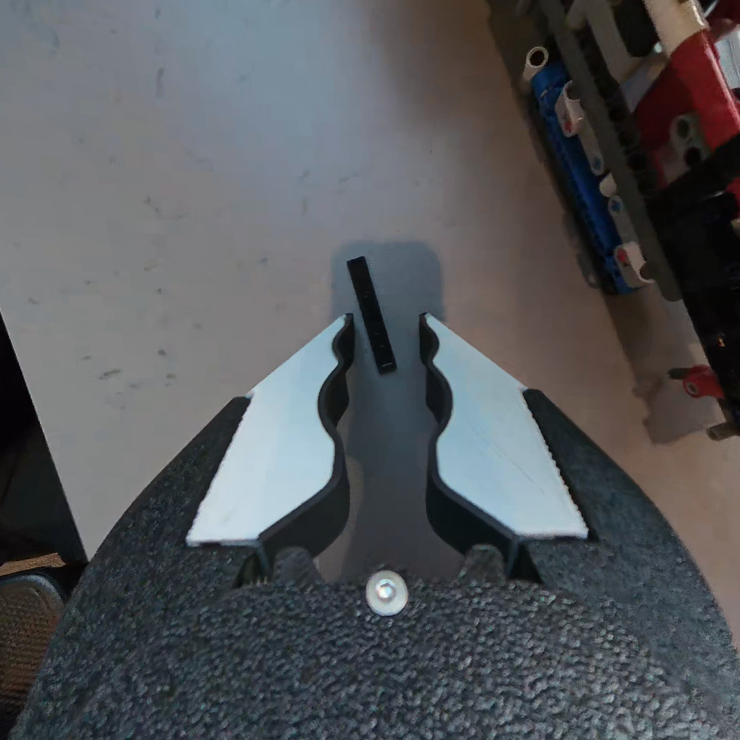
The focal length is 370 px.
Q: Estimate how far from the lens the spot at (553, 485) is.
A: about 3 in
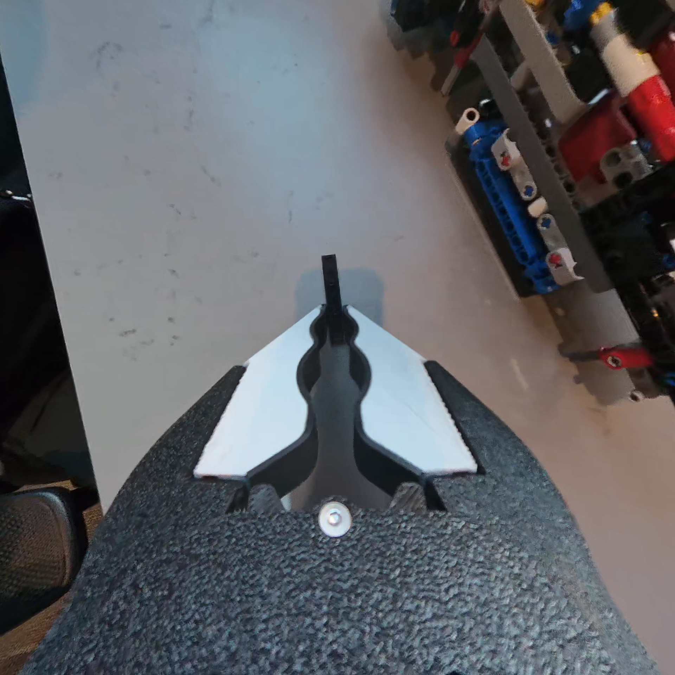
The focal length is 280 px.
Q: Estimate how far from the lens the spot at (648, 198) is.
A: about 4 in
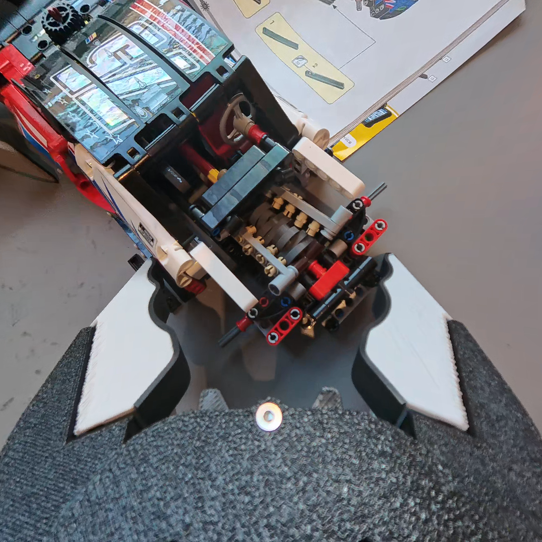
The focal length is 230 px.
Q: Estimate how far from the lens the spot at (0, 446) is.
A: about 6 in
